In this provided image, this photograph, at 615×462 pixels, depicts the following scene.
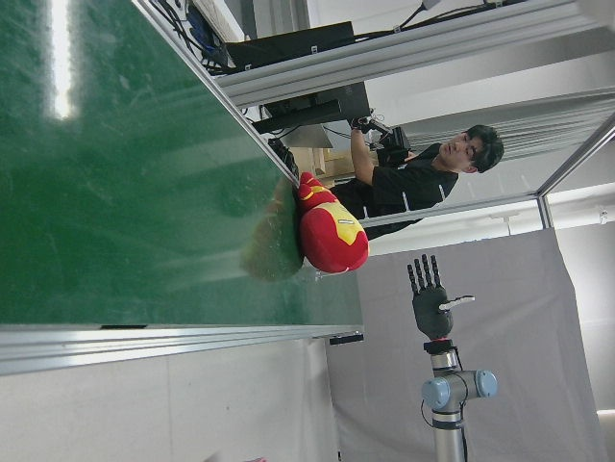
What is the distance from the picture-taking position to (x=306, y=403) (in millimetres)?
1402

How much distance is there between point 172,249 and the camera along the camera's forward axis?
33.9 centimetres

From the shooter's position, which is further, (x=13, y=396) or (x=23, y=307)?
(x=13, y=396)

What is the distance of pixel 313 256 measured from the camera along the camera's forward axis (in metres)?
0.766

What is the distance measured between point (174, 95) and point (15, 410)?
33.2 cm

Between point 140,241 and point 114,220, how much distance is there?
0.091 feet

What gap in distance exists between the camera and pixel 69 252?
0.234 meters

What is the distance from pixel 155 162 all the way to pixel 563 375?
5.570ft

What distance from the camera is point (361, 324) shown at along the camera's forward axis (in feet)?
4.791

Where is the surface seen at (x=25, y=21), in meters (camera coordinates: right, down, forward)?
(-0.148, -0.109, 0.230)

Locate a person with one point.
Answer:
(413, 184)

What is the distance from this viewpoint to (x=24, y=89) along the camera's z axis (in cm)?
22.1

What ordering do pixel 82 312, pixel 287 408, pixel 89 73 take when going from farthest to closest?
pixel 287 408 → pixel 89 73 → pixel 82 312

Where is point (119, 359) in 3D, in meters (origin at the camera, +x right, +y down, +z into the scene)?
(-0.112, 0.075, 0.261)

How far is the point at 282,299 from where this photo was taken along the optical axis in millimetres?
618

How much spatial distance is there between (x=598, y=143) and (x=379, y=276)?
0.902m

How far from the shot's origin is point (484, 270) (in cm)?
170.5

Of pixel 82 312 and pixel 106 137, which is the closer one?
pixel 82 312
